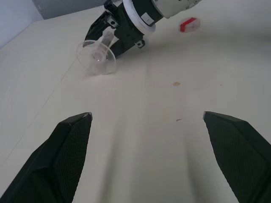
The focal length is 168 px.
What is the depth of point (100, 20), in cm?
25.6
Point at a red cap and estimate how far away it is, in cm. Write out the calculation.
Pixel: (188, 24)
Opposite edges: (179, 26), (200, 23)
Apparent size = sqrt((200 - 179)**2 + (26 - 23)**2) = 21 px
Actual size ~ 4.1 cm
Depth = focal length * actual size / apparent size = 168 * 4.1 / 21 = 32.8 cm
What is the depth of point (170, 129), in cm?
19.7
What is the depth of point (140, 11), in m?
0.232
